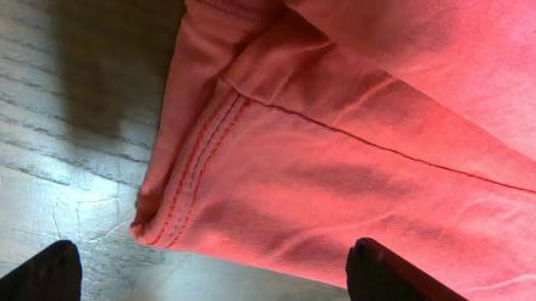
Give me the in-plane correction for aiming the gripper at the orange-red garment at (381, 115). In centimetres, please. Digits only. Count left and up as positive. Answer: (-5.8, +1.4)
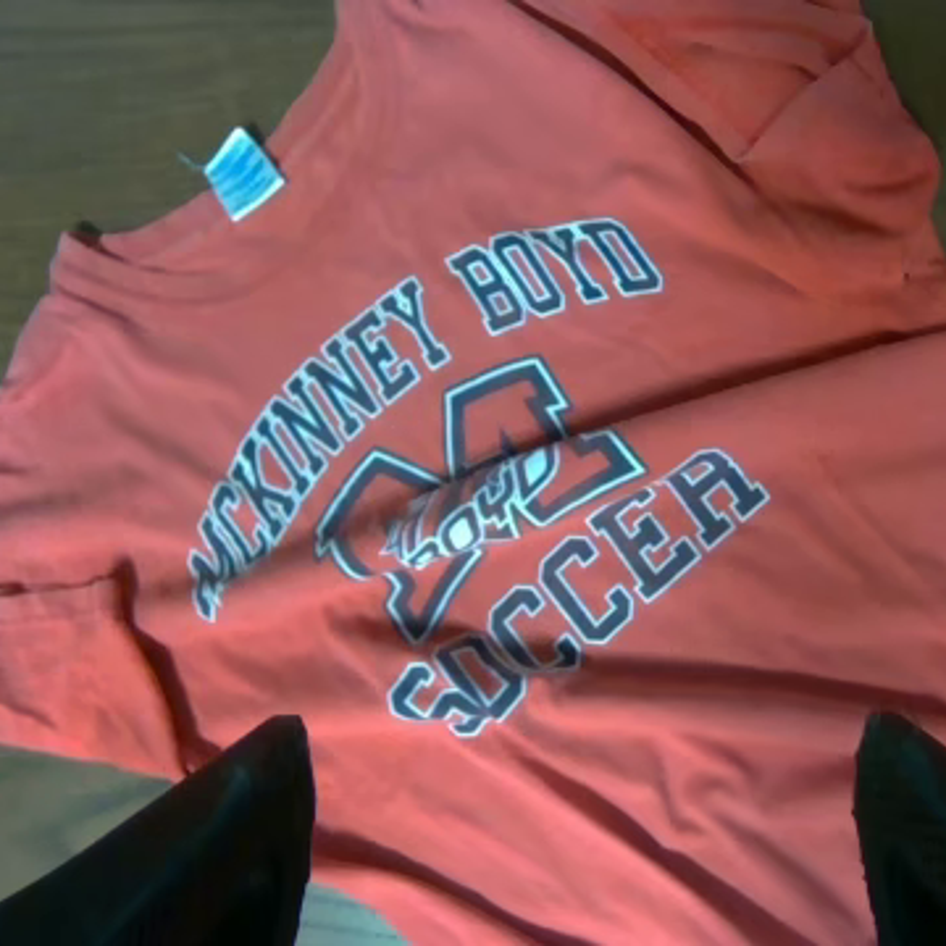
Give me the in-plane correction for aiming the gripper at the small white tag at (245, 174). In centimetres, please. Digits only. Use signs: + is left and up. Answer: (+17.2, +2.8)
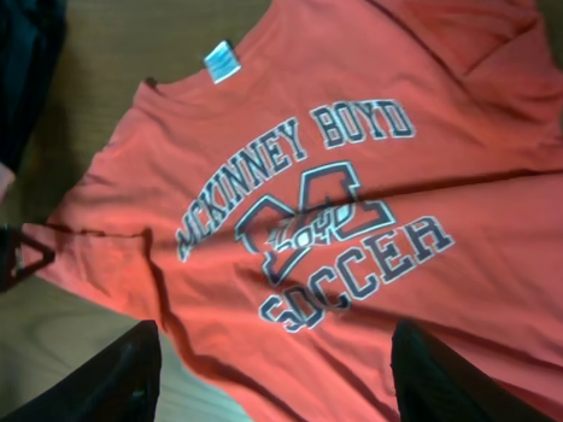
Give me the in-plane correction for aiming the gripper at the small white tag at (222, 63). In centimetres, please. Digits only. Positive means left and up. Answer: (+6.0, +3.6)
